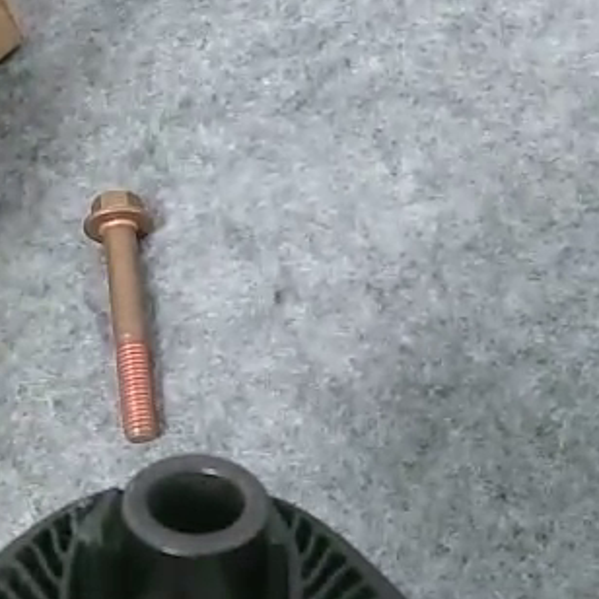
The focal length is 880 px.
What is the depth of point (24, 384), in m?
0.255
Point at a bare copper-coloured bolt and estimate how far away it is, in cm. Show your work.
Pixel: (119, 218)
Opposite edges: (117, 191), (124, 436)
Span in pixels = √((124 - 117)² + (436 - 191)²) = 245 px
Physical span ≈ 7.1 cm
Depth = focal length × physical span / span in pixels = 880 × 7.1 / 245 = 25.5 cm
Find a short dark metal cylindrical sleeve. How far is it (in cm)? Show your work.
Pixel: (197, 514)
Opposite edges: (129, 591), (263, 591)
Span in pixels = 263 - 129 = 134 px
Physical span ≈ 1.8 cm
Depth = focal length × physical span / span in pixels = 880 × 1.8 / 134 = 11.8 cm
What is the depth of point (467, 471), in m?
0.218
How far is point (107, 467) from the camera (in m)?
0.240
